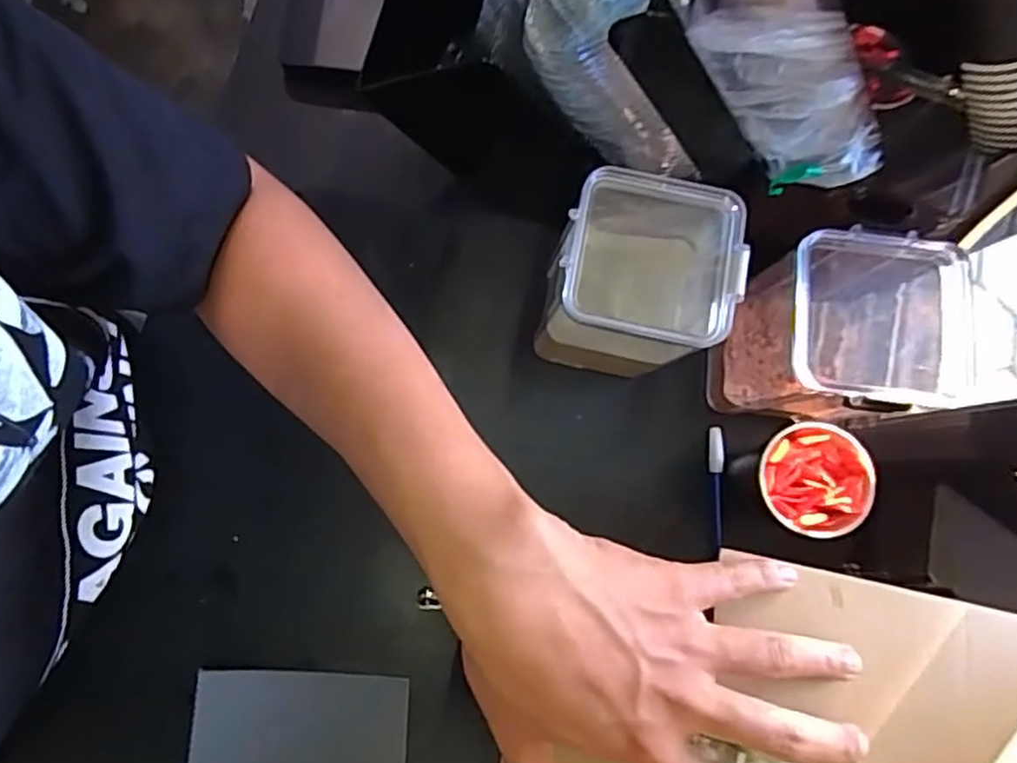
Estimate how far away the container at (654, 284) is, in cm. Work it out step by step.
Edge pixels: (668, 178), (627, 377)
True span ≈ 15.2 cm
Span in the image = √((668 − 627)² + (377 − 178)²) = 203 px
Focal length ≈ 680 px
Depth = focal length × true span / span in the image = 680 × 15.2 / 203 = 50.9 cm
